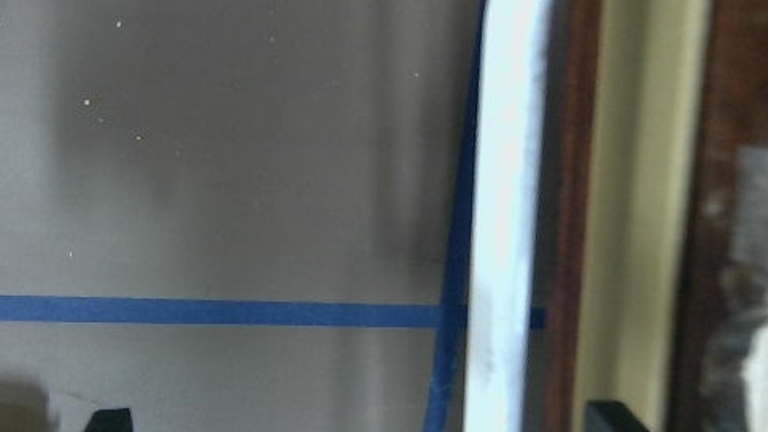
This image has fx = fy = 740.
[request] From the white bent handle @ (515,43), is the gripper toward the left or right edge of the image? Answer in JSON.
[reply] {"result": "left"}
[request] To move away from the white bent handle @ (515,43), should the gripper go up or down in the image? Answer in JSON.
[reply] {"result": "down"}
